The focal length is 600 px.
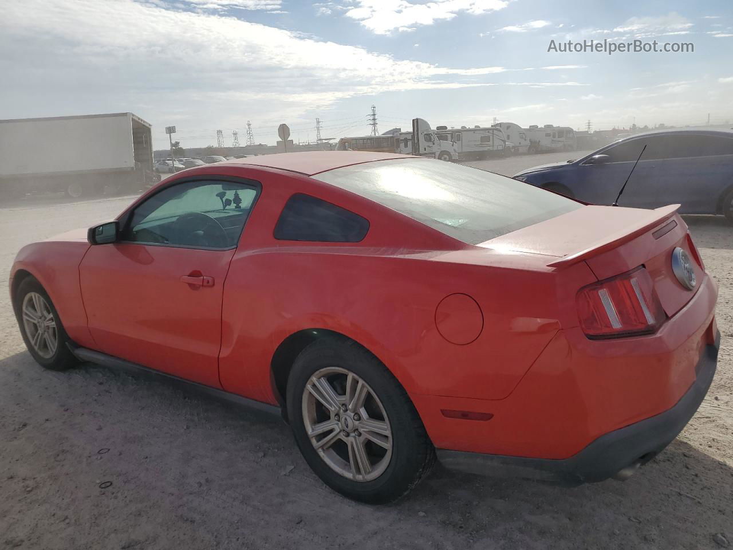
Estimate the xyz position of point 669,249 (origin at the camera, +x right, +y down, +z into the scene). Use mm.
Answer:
(1238, -104, 2445)

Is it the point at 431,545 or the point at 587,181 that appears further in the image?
the point at 587,181

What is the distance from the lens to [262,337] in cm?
277

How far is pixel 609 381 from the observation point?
6.57ft

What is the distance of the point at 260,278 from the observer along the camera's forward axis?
9.05 feet

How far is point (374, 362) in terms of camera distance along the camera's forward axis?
2383 mm

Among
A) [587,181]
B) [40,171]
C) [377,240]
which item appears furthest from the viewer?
[40,171]

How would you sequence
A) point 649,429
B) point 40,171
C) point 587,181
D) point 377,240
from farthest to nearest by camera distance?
point 40,171, point 587,181, point 377,240, point 649,429

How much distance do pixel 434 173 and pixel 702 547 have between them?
81.8 inches

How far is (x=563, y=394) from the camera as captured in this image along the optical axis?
2016 millimetres

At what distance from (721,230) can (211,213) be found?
7.92m

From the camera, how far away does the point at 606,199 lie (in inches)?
361

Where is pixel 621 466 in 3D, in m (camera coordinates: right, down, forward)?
(0.88, 0.66, 2.07)

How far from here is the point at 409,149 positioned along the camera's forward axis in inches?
1750

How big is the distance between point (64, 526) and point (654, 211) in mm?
3001

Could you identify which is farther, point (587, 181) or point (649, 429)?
point (587, 181)

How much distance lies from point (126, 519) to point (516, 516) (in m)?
1.67

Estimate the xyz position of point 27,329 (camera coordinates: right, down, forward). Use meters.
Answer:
(-2.55, 0.41, 4.51)

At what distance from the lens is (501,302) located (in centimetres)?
208

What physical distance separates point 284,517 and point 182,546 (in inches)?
16.6

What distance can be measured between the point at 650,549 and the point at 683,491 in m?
0.48

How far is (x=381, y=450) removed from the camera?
8.71 ft

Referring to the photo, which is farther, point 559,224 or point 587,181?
point 587,181
